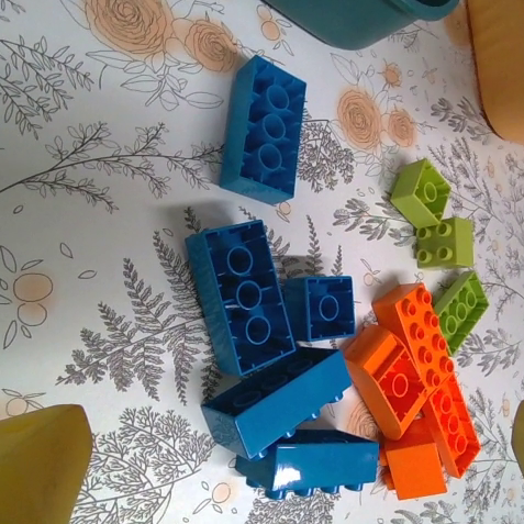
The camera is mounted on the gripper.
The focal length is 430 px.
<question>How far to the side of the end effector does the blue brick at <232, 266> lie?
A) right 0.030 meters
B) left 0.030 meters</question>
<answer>B</answer>
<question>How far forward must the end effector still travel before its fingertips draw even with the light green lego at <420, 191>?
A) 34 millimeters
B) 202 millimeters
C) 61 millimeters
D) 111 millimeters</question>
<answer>B</answer>
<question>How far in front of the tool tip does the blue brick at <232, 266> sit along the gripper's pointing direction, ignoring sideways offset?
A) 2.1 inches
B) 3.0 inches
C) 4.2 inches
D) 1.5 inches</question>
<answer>C</answer>
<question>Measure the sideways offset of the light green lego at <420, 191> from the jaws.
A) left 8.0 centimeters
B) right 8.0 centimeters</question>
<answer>B</answer>
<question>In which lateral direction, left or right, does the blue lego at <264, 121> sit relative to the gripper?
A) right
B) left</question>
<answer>B</answer>
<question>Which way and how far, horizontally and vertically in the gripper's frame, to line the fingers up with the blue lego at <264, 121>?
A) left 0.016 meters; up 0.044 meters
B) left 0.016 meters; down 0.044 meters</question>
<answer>A</answer>
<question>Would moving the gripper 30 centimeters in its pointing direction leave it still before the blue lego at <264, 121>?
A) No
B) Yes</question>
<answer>A</answer>
